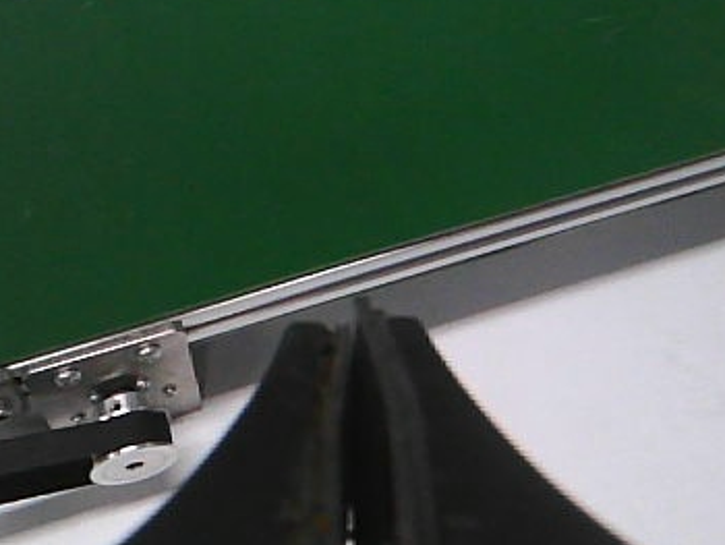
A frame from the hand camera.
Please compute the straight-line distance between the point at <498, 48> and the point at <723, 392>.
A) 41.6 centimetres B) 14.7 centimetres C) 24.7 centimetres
B
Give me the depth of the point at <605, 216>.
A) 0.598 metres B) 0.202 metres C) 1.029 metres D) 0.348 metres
D
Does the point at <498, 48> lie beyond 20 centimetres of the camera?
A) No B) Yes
B
